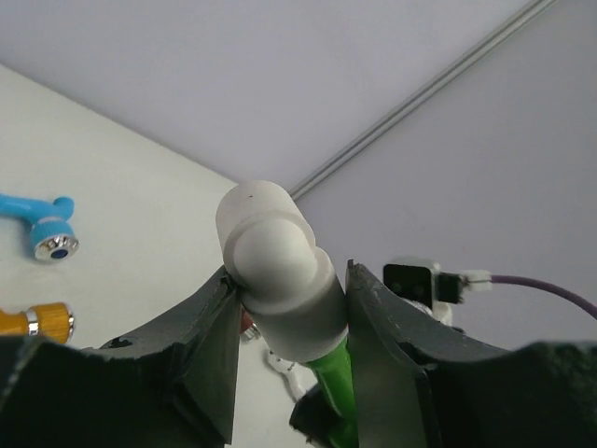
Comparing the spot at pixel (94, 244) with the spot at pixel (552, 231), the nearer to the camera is the spot at pixel (94, 244).
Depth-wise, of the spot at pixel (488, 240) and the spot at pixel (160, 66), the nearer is the spot at pixel (160, 66).
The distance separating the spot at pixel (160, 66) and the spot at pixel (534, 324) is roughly 82 cm.
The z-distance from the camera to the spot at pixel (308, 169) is 98 cm.
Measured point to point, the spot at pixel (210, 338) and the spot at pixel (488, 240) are 81 cm apart.
